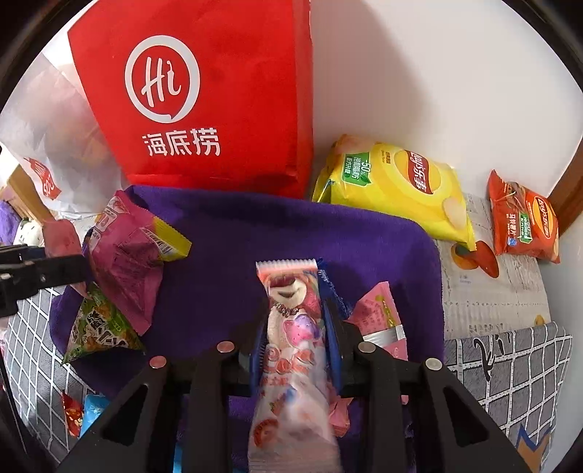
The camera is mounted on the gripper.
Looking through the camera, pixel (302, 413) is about 6.4 cm away.
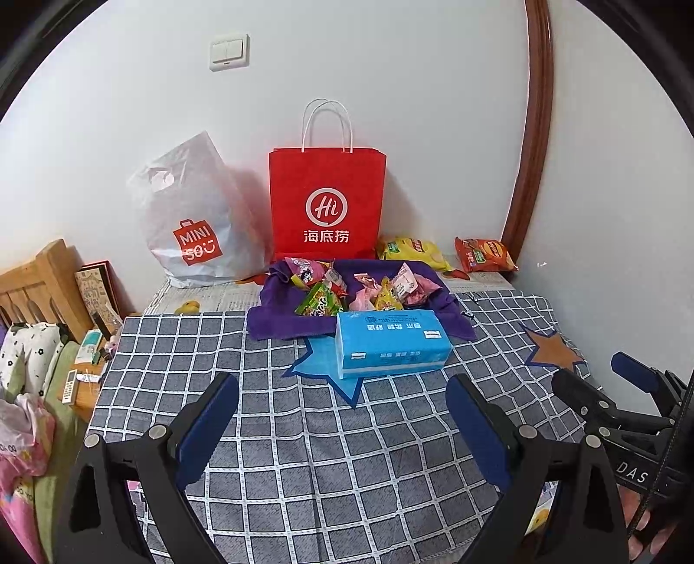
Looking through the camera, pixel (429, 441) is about 27.3 cm away.
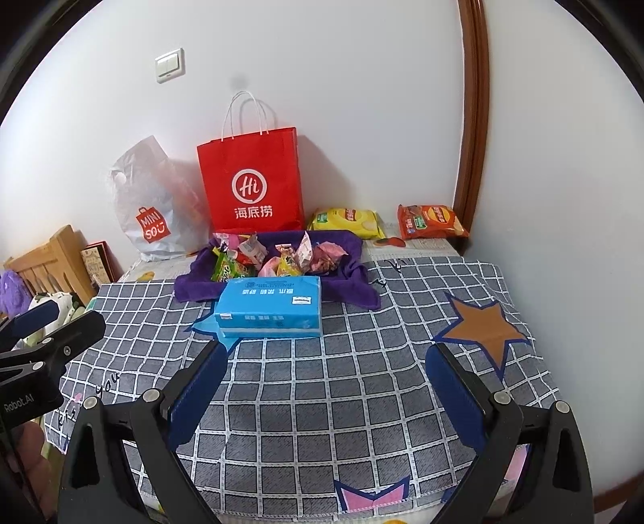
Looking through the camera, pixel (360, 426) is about 24.5 cm away.
